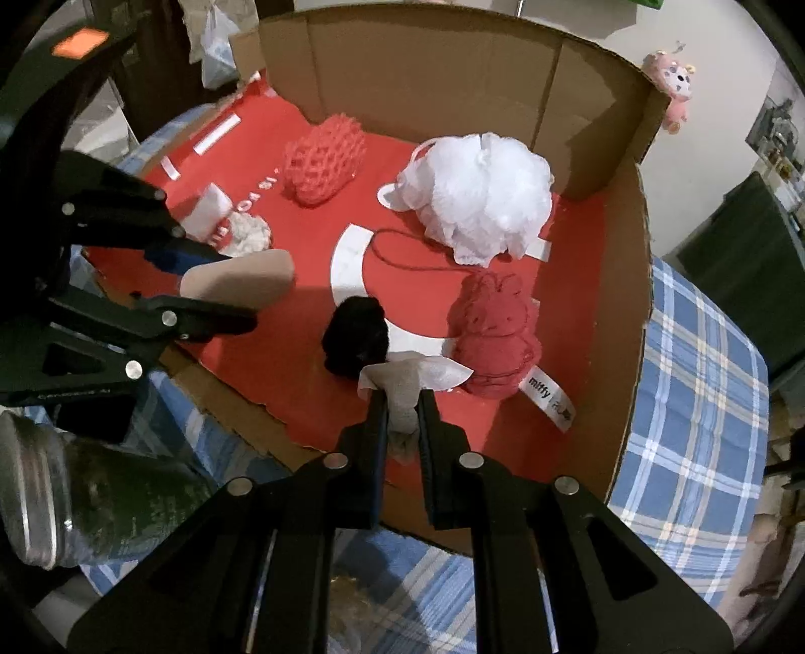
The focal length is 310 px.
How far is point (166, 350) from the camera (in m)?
0.14
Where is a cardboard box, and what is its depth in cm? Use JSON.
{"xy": [417, 73], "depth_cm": 19.1}
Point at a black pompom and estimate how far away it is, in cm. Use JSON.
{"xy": [356, 337], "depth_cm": 14.2}
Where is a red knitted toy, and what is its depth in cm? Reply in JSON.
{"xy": [320, 162], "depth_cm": 18.2}
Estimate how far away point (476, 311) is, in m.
0.15
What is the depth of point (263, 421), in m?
0.14
